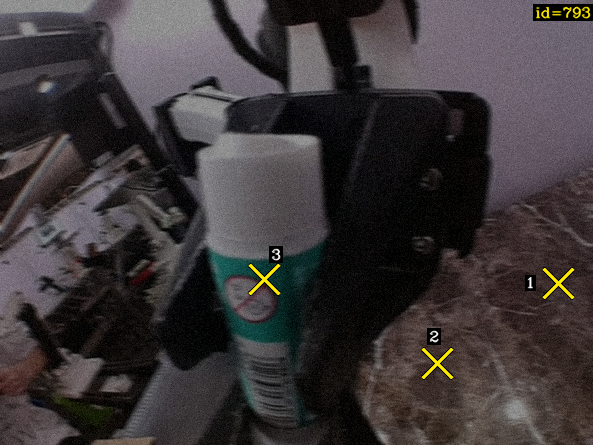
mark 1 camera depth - 31.9 cm
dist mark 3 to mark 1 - 46.5 cm
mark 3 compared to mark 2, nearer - Mark 3
